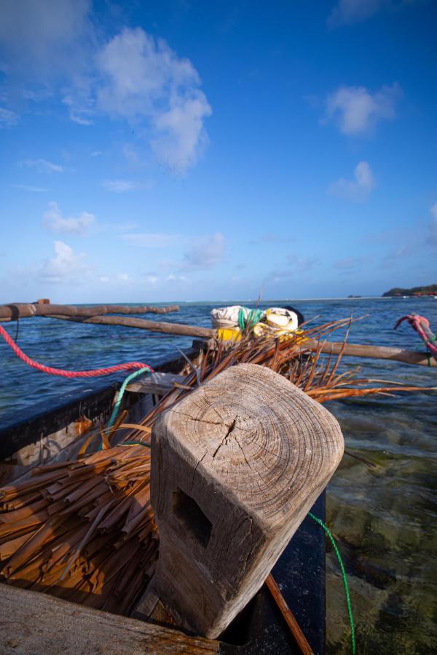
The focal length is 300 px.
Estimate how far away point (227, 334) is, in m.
3.87
